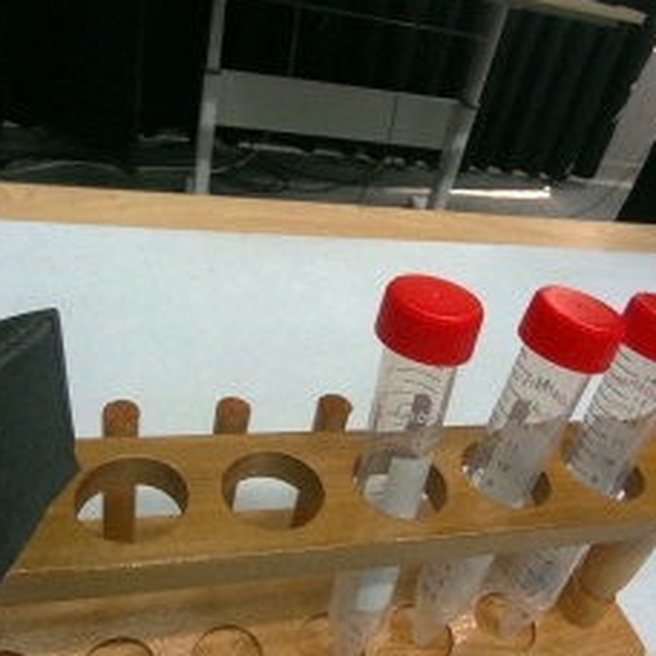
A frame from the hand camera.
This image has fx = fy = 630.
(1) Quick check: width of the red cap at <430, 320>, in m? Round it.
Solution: The red cap at <430, 320> measures 0.02m across.
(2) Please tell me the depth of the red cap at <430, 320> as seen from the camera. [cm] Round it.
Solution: The estimated depth of the red cap at <430, 320> from the camera is 12cm.
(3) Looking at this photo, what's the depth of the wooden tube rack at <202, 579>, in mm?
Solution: The wooden tube rack at <202, 579> has a depth from the camera of 125mm.
